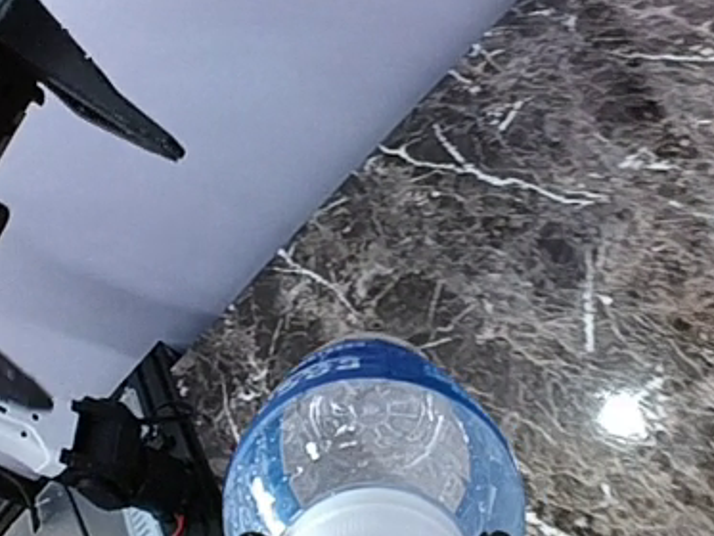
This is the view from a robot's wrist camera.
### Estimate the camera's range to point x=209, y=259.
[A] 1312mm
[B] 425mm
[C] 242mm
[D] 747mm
[D]

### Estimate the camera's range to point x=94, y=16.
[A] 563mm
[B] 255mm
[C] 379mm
[A]

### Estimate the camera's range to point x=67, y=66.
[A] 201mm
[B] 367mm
[A]

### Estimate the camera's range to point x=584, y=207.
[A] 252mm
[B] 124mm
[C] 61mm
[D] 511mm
[D]

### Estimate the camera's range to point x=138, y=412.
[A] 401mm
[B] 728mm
[B]

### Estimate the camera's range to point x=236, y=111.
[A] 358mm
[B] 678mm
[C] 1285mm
[B]

